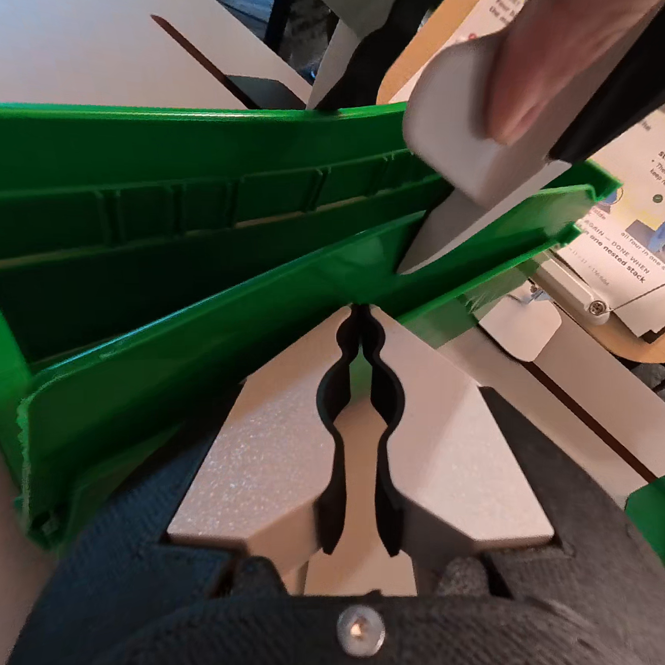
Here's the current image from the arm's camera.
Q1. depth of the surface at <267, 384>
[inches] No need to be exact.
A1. Somewhere near 4 inches.

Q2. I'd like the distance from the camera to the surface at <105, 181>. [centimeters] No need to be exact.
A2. The camera is 14 centimeters from the surface at <105, 181>.

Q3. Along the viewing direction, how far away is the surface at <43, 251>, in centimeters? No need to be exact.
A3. Depth: 15 centimeters.

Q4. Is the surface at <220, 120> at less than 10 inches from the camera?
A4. Yes.

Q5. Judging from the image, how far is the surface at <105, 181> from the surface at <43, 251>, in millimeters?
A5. About 32 millimeters apart.

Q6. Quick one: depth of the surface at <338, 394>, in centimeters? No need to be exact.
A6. It's about 10 centimeters away.

